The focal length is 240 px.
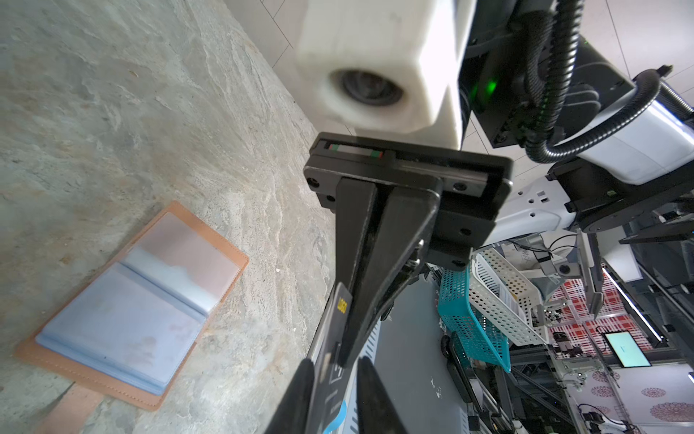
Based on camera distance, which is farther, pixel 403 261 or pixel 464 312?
pixel 464 312

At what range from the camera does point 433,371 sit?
56.6 centimetres

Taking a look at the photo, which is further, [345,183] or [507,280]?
[507,280]

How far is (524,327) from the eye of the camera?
730 millimetres

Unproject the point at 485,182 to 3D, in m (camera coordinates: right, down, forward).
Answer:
(0.072, -0.020, 0.117)

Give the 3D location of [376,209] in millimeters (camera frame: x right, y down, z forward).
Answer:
(21, -9, 126)

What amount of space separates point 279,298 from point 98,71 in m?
0.327

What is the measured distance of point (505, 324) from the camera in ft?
2.451

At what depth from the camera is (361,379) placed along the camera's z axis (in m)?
0.079

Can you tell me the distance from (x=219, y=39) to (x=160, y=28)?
0.120m

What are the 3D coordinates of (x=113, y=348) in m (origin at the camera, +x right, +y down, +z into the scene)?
(-0.182, 0.092, 0.198)

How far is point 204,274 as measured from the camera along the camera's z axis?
0.274m

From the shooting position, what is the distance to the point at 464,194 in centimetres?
12.9

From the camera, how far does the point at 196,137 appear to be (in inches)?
13.32

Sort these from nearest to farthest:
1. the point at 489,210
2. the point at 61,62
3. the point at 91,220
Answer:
the point at 489,210, the point at 91,220, the point at 61,62

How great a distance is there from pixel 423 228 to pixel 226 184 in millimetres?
310

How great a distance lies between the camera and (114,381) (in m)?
0.191

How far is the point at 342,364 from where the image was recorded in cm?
10.4

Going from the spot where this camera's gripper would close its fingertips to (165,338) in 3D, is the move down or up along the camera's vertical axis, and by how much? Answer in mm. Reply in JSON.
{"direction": "down", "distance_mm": 46}

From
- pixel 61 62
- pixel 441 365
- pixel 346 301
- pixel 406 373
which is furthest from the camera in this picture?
pixel 441 365

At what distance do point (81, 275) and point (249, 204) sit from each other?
7.64 inches

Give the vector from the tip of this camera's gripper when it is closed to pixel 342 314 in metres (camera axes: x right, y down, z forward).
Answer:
(0.002, -0.016, 0.006)

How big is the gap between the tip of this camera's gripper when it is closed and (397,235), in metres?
0.057

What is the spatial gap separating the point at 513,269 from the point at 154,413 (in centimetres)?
102.5

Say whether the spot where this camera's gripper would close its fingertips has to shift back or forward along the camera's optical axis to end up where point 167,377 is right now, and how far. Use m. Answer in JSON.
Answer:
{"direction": "forward", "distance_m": 0.121}

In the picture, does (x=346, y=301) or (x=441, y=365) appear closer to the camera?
(x=346, y=301)

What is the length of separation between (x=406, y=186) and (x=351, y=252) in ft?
0.129
